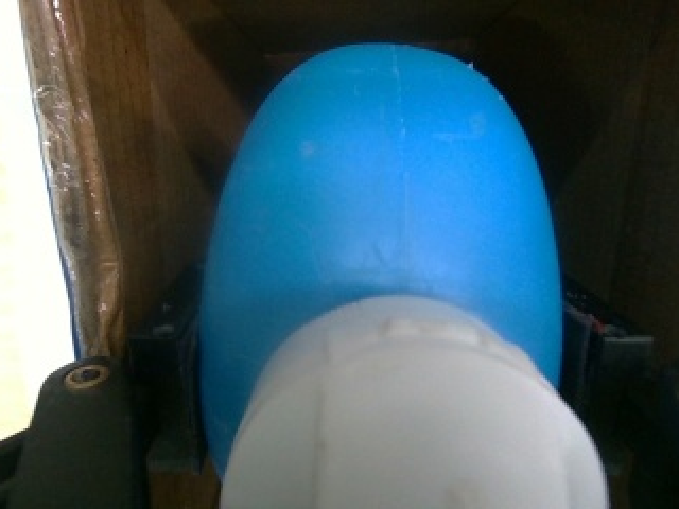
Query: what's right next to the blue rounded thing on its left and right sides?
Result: Black gripper jaws are on both sides of it.
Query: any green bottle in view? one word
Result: No
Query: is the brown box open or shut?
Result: The brown box is open.
Query: In this image, which is closer: the open box at pixel (115, 191) or the point at (614, 145)?
Result: The open box at pixel (115, 191).
